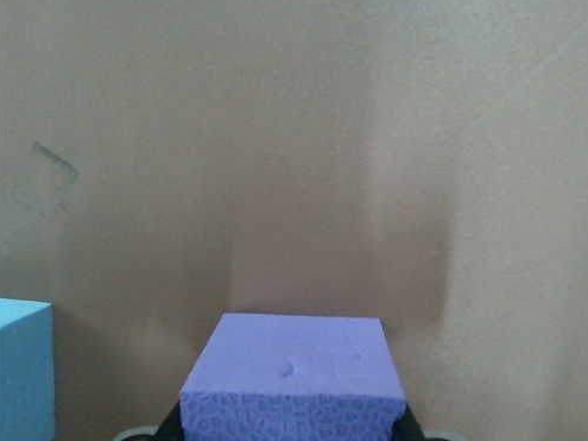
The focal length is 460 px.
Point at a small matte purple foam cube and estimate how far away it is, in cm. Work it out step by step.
Position in the image: (292, 401)
Edges: (182, 420), (396, 420)
Apparent span = 396 - 182 = 214 px
Actual span: about 5.8 cm
Distance = focal length * actual span / apparent span = 460 * 5.8 / 214 = 12.5 cm
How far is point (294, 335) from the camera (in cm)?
15.9
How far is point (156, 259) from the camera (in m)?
0.177
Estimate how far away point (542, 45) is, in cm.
15.8
